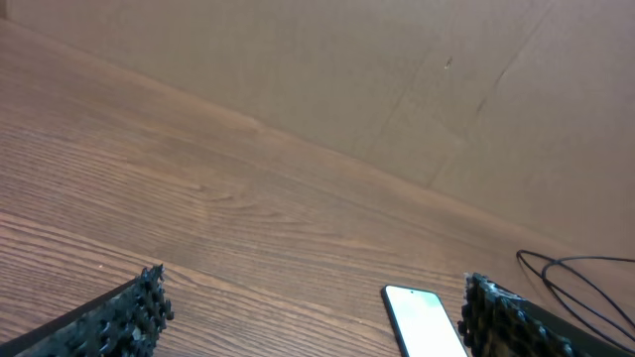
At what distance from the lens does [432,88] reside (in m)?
0.587

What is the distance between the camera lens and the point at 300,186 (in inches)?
18.72

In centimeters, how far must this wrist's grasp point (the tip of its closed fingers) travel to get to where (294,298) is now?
22.8

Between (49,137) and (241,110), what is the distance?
31.0 centimetres

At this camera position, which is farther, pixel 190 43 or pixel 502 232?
pixel 502 232

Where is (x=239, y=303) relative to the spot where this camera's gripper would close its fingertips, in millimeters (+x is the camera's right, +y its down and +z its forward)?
(-67, 75, 184)

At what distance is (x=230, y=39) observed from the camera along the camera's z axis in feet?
1.815

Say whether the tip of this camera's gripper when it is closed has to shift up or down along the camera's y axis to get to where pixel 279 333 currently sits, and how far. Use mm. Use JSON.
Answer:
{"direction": "down", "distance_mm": 97}

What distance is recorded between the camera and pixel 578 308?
510 mm

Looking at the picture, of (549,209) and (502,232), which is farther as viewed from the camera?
(549,209)

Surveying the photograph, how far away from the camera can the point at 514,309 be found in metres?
0.075

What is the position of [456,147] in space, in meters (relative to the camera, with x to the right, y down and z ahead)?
(0.275, -0.063, 0.639)

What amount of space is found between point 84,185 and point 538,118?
72.3 centimetres

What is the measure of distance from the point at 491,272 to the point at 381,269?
21.8 centimetres

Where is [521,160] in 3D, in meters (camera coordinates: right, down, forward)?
(0.411, -0.038, 0.648)

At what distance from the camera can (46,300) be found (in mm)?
221

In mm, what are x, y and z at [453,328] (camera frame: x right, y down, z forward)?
(147, 162, 346)

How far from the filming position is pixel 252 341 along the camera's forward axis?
256 millimetres

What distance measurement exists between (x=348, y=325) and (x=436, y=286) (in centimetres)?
16.1

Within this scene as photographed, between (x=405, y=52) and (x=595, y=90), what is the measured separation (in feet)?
1.181

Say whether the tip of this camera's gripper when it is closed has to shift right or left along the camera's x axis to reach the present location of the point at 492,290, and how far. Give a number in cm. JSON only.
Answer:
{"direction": "right", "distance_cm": 4.7}

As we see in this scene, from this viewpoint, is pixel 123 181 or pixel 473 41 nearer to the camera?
pixel 123 181

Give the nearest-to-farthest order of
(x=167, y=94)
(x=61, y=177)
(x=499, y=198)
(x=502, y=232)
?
1. (x=61, y=177)
2. (x=167, y=94)
3. (x=502, y=232)
4. (x=499, y=198)

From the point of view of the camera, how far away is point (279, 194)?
44.0 centimetres

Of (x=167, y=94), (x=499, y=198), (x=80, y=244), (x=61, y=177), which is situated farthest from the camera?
(x=499, y=198)

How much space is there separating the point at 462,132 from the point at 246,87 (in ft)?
1.380

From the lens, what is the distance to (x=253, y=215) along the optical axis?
1.250 feet
